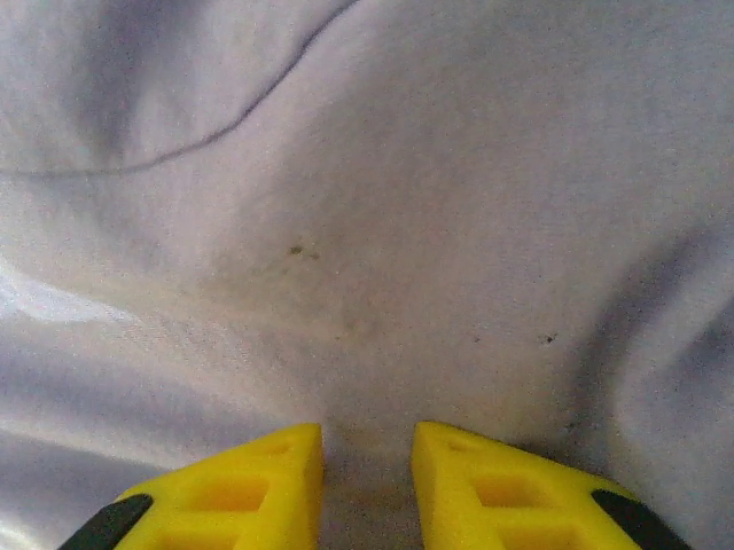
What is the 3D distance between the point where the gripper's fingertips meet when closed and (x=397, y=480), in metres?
0.009

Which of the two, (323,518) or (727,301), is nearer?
(727,301)

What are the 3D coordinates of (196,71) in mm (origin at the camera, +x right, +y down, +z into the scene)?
(-31, -38, 84)

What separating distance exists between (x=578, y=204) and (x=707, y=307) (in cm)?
2.5

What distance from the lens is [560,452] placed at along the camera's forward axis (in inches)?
3.18

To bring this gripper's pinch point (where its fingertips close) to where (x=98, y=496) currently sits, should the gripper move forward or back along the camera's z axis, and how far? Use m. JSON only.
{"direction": "forward", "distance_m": 0.035}

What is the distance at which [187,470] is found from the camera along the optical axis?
0.234ft

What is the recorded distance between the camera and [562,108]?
6.7 centimetres

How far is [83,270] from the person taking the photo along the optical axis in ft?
0.346

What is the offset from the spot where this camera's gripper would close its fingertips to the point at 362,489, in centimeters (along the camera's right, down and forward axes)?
(-0.1, 1.1, 0.3)

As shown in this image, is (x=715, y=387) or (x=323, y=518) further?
(x=323, y=518)

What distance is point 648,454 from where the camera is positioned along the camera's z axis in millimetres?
74

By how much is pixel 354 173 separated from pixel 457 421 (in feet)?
0.163

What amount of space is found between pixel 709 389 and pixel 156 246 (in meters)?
0.106

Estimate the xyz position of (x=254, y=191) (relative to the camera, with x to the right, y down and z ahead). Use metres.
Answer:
(-0.020, -0.016, 0.085)

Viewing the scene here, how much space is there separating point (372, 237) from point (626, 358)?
47 millimetres

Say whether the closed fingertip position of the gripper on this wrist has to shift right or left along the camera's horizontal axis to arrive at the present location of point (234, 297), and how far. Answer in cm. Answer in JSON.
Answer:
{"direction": "left", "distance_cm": 2.8}

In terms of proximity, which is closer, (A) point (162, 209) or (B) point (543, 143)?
(B) point (543, 143)

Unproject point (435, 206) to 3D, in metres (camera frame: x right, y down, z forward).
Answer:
(0.012, -0.012, 0.076)

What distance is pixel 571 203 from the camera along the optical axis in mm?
70

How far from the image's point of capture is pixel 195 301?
0.319 feet

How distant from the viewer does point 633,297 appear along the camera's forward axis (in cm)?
7.0

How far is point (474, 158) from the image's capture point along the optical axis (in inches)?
2.84

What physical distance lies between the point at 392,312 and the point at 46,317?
0.300 feet

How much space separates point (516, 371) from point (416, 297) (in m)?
0.022
